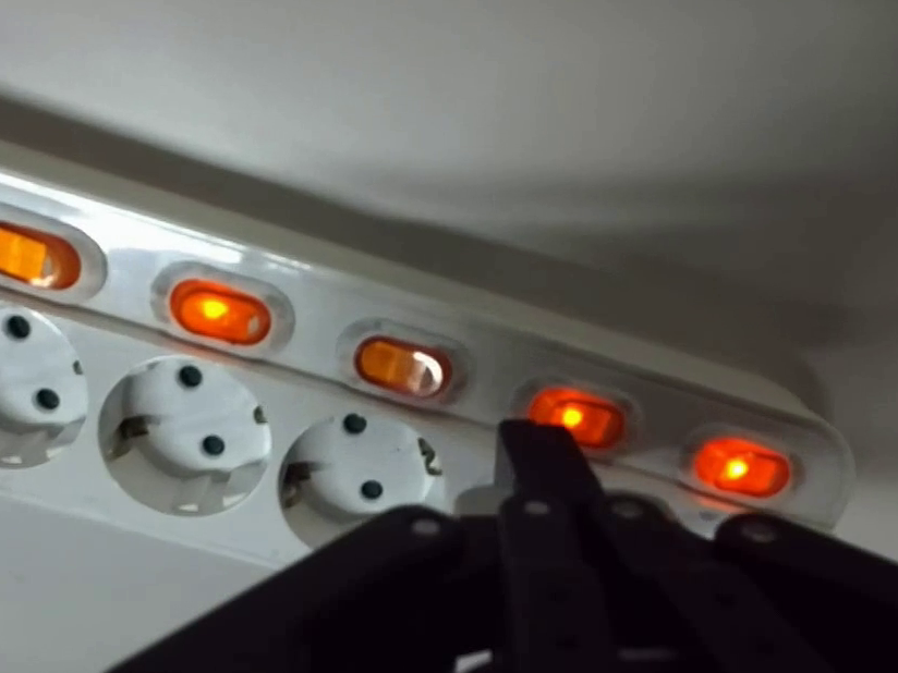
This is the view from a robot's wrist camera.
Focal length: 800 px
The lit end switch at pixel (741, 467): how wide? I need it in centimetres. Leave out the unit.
1.5
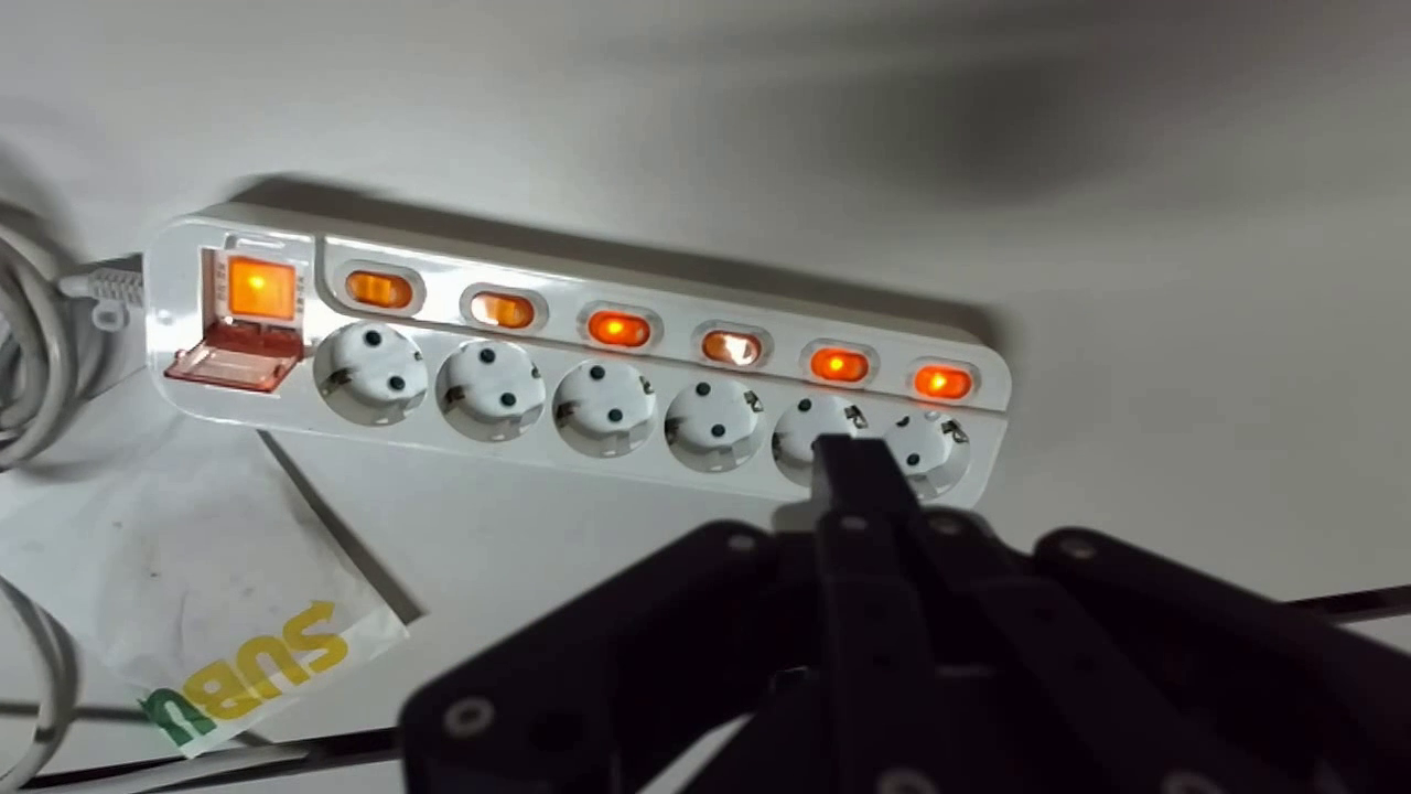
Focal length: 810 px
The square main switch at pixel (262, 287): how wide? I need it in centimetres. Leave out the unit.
2.3
